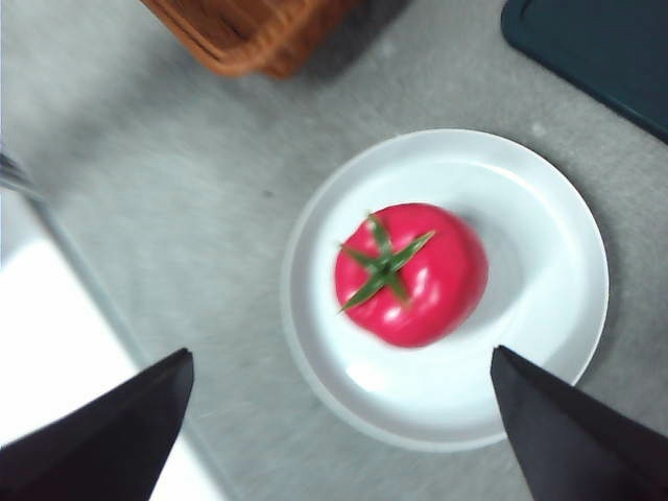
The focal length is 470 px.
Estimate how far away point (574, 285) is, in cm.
25.6
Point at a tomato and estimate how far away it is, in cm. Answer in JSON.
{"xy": [410, 275], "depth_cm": 23.2}
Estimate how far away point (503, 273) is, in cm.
27.3
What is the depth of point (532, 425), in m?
0.10
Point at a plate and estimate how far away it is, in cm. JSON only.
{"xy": [313, 314], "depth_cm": 30.4}
